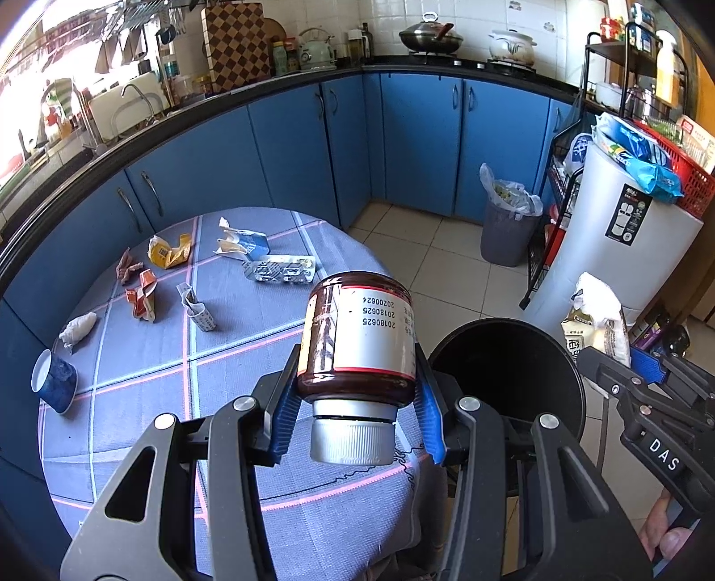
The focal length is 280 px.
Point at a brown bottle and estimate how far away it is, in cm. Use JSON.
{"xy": [356, 366], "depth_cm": 8.4}
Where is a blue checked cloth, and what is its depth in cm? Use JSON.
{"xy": [336, 523], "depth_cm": 14.0}
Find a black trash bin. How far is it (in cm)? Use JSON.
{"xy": [507, 364], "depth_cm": 36.5}
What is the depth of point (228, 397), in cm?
21.3
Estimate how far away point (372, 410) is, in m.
0.083
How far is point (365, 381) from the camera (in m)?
0.083
